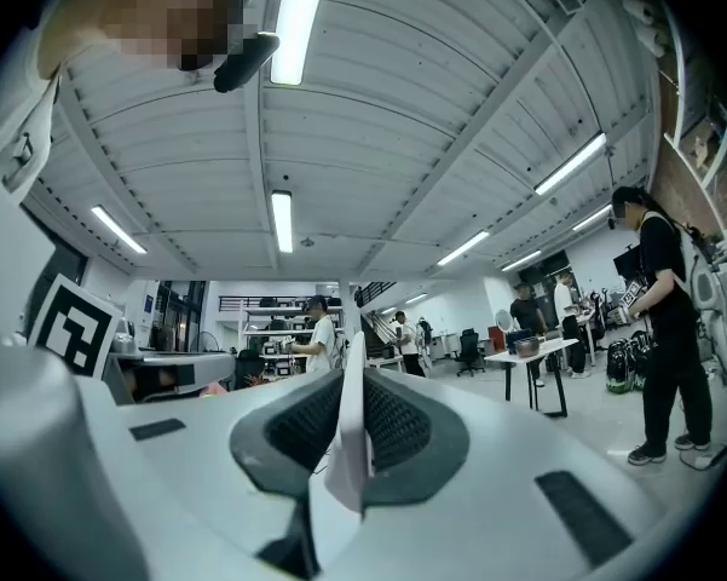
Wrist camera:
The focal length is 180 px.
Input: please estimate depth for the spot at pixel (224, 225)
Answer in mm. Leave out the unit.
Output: 2149
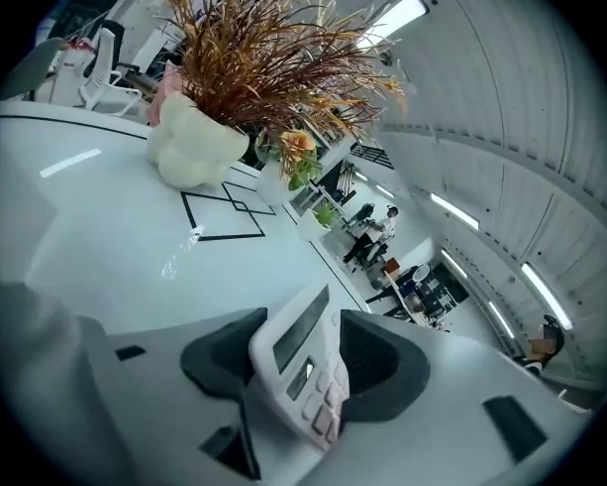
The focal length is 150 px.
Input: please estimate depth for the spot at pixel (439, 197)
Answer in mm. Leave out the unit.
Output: 2228
